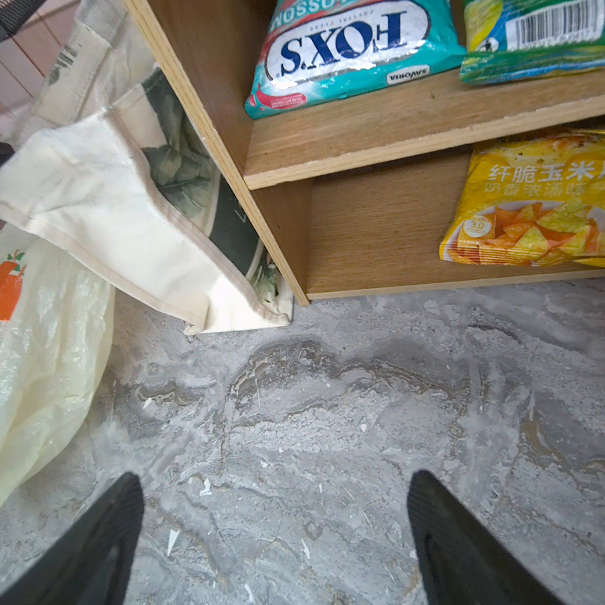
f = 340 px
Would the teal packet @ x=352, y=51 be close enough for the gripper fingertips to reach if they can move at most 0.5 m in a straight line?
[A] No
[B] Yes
B
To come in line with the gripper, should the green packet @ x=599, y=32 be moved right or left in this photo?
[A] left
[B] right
A
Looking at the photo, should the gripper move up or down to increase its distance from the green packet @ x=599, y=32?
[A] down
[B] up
A
